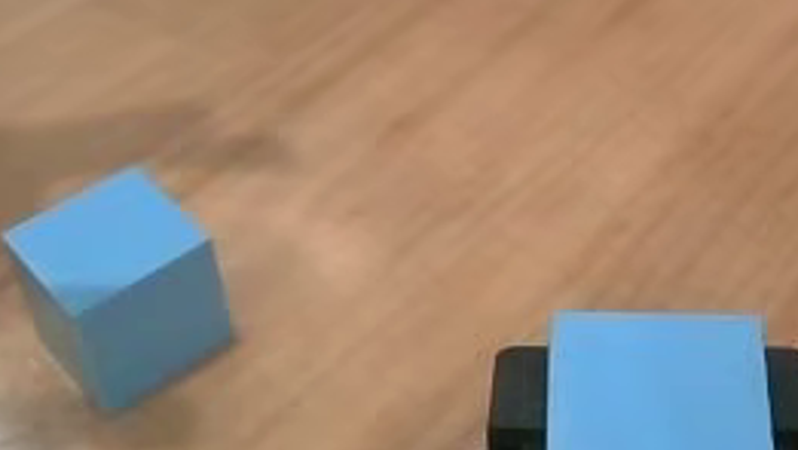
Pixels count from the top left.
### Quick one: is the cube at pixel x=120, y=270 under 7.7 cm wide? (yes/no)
Yes.

